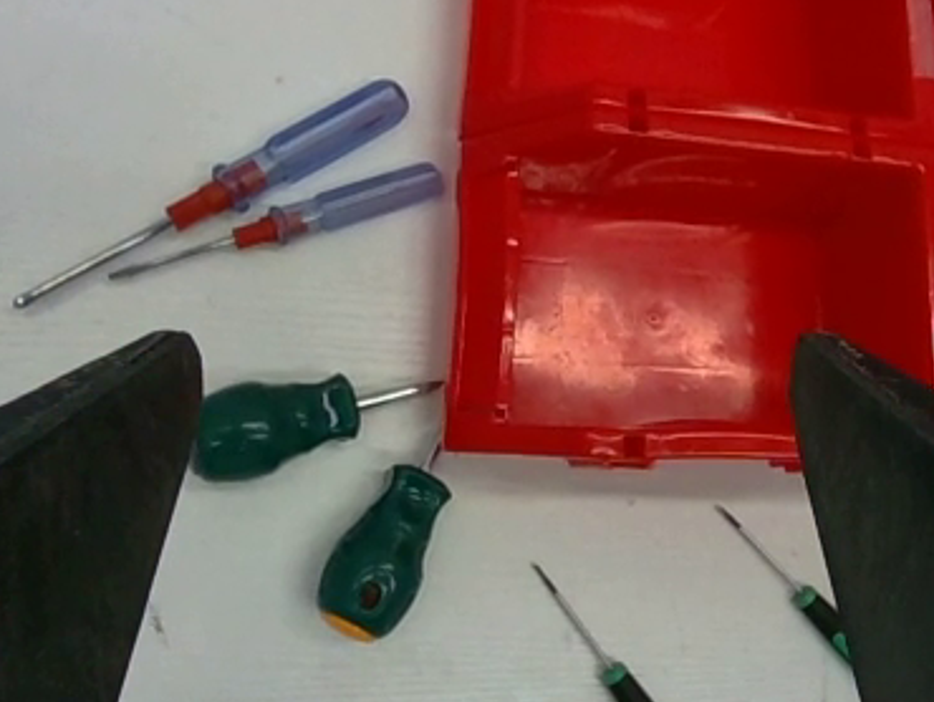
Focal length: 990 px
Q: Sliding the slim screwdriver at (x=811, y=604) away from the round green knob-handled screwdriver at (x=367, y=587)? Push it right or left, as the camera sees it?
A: right
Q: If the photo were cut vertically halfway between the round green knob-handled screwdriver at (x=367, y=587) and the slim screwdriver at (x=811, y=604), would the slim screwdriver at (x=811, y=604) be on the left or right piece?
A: right
